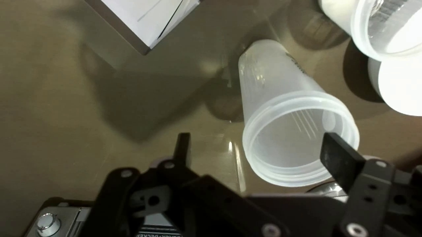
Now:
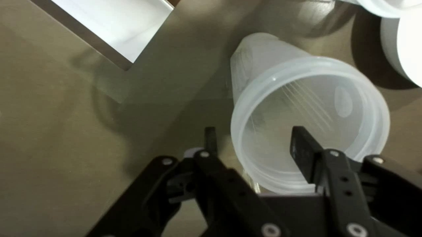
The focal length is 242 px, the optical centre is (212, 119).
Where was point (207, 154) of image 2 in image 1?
on the gripper
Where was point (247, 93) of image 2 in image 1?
[261, 108]
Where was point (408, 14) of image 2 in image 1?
[387, 60]
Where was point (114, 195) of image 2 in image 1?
[116, 158]
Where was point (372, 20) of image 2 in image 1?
hidden
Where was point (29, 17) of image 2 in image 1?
out of view
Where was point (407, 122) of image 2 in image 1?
[375, 129]
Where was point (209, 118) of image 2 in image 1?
[212, 104]
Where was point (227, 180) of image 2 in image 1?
on the gripper
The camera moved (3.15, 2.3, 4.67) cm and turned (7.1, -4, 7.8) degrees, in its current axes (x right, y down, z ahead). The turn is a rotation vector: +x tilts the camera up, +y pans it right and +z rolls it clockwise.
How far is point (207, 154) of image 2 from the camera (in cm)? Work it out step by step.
In image 1: it moves with the camera, so can't triangulate
Estimated depth ≈ 12.4 cm
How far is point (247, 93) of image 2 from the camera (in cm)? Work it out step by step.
In image 1: (261, 108)
Lens distortion: small
Without the rotation = (261, 108) rotated by (-7.1, 4, -7.8) degrees = (279, 130)
Parallax in y = 130 − 93 = 37 px
Pixels from centre = 130 − 119 = 11 px
Depth = (focal length × move down − pixels from centre × move ahead) ÷ parallax = (242 × 2.3 − 11 × 4.67) ÷ 37 = (556.6 − 51.37) ÷ 37 = 505.23 ÷ 37 = 13.7 cm
